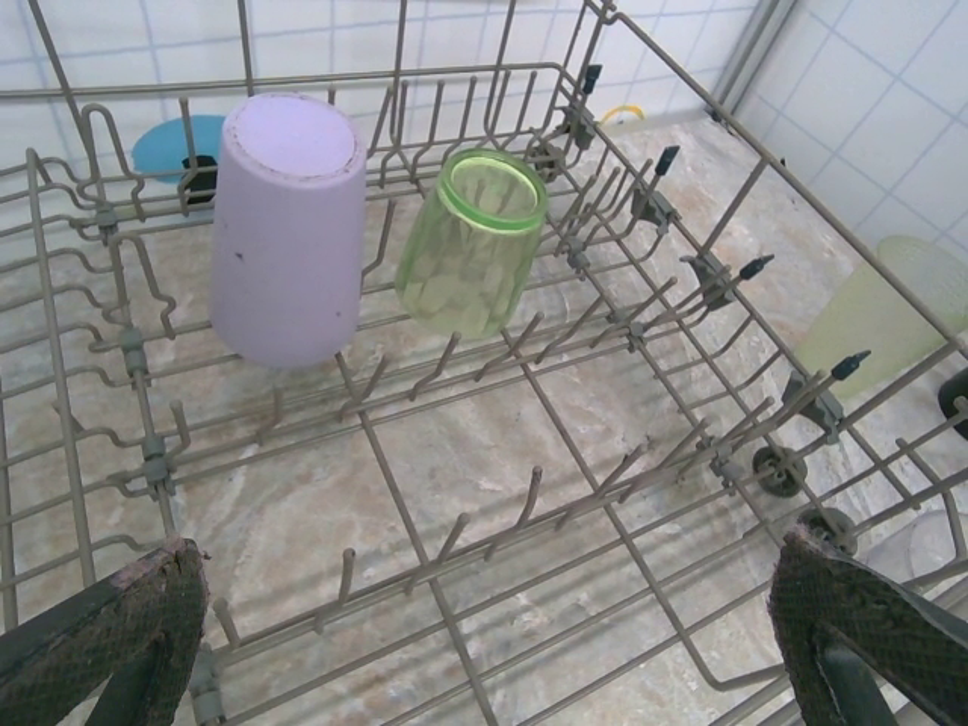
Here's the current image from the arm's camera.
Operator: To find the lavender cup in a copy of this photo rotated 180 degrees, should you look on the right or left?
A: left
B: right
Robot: B: right
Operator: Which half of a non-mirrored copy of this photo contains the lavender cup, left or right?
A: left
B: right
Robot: A: left
